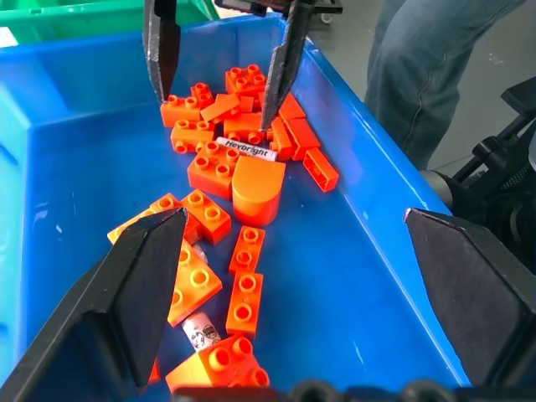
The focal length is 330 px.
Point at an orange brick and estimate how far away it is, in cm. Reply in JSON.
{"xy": [214, 221], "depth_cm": 19.9}
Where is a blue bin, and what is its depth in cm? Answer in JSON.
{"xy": [88, 157], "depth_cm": 24.4}
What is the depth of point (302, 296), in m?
0.195
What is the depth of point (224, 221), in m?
0.201
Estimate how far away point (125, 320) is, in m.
0.063
